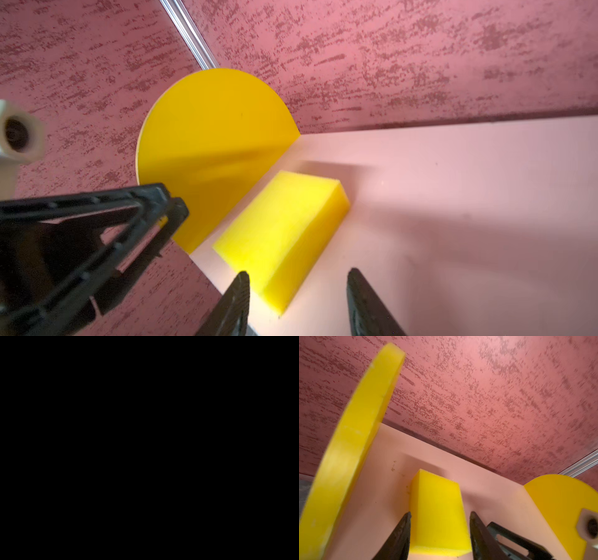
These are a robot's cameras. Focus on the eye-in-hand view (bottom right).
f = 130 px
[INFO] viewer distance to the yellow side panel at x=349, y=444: 5.2 centimeters.
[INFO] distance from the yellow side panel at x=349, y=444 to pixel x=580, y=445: 78.3 centimeters.
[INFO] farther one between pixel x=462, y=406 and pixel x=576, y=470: Pixel x=576, y=470.
